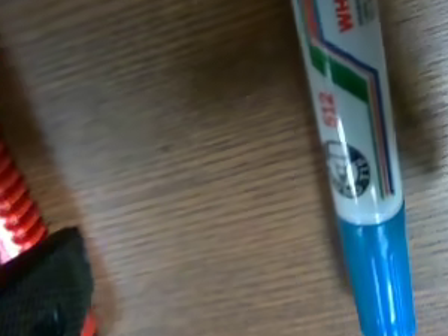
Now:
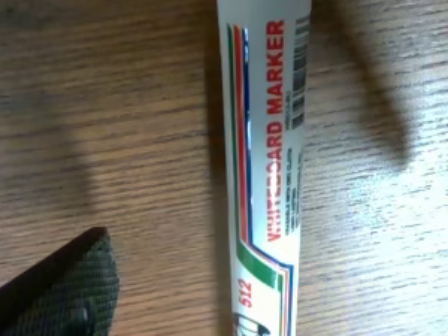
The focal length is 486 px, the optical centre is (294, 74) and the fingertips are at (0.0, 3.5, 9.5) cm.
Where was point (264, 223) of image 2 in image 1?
[332, 9]
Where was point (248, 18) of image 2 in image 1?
out of view
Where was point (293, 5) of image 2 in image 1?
out of view
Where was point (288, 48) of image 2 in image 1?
out of view
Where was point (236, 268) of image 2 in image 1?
[315, 81]
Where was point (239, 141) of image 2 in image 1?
out of view
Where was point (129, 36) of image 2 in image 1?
out of view
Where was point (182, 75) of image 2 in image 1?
out of view
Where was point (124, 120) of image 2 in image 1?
out of view
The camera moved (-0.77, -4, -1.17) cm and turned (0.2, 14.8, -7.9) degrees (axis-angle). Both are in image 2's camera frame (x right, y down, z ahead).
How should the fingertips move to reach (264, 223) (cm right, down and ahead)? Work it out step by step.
In image 1: (332, 9)
Lens distortion: small
Corrected for the turn = (332, 9) rotated by (-0.2, -14.8, 7.9) degrees = (214, 7)
Disparity in y = 7 - 223 = -216 px
Pixels from centre = 7 - 74 = -67 px
Depth = (focal length · move down - pixels from centre · move ahead) / disparity = (486 · (-4) - (-67) · (-1.17)) / (-216) = (-1944 - 78.39) / (-216) = -2022.39 / (-216) = 9.4 cm
Right of the camera = (x - centre x) · depth / focal length = (264 - 294) · 9.4 / 486 = -0.6 cm
Down from the camera = (y - centre y) · depth / focal length = (223 - 74) · 9.4 / 486 = 2.9 cm
From the fingertips = (right, down, depth) - fingertips = (-0.6, 2.9, 9.4) - (0.0, 3.5, 9.5) = (-0.6, -0.6, -0.1) cm
Between the fingers? yes
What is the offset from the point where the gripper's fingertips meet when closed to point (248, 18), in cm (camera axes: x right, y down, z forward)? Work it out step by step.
In image 1: out of view, so can't triangulate
Estimated depth ≈ 7.7 cm
Right of the camera = (x - centre x) · depth / focal length = (248 - 294) · 7.7 / 486 = -0.7 cm
Down from the camera = (y - centre y) · depth / focal length = (18 - 74) · 7.7 / 486 = -0.9 cm
From the fingertips = (right, down, depth) - fingertips = (-0.7, -0.9, 7.7) - (0.0, 3.5, 9.5) = (-0.7, -4.4, -1.8) cm
Between the fingers? no
